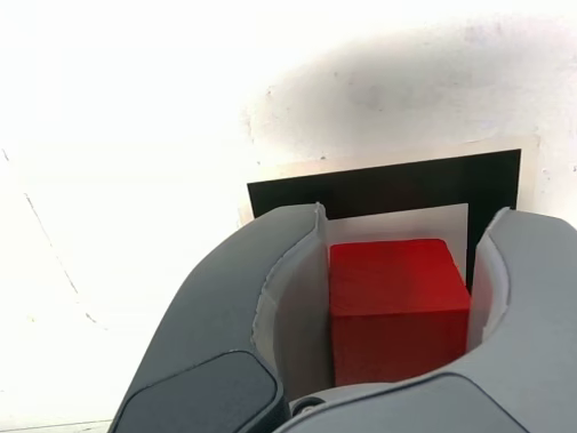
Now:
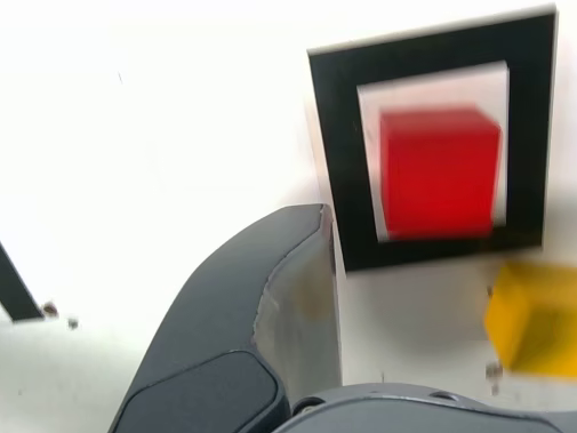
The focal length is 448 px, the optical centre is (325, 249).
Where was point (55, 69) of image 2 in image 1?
out of view
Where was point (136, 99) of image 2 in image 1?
[50, 221]
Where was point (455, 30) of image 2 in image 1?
[415, 160]
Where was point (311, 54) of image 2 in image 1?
[251, 184]
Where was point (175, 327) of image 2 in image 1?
on the gripper
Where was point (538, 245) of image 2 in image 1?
hidden
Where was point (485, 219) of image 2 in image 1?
hidden
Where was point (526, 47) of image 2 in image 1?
[492, 178]
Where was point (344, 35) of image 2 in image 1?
[290, 162]
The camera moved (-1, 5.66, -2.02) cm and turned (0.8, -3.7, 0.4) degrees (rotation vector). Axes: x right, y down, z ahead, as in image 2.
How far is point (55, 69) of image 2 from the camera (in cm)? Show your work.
Match in image 1: out of view, so can't triangulate
Estimated depth ≈ 18.4 cm
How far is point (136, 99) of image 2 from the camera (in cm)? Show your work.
Match in image 1: (50, 221)
Lens distortion: small
Corrected for the turn = (50, 221) rotated by (-0.8, 3.7, -0.4) degrees = (88, 230)
Shift in y = 230 − 99 = 131 px
Pixels from centre = 230 − 249 = -19 px
Depth = (focal length × move down − pixels from centre × move ahead) / shift = (448 × 5.66 − (-19) × (-2.02)) / 131 = (2535.68 − 38.38) / 131 = 2497.3 / 131 = 19.1 cm
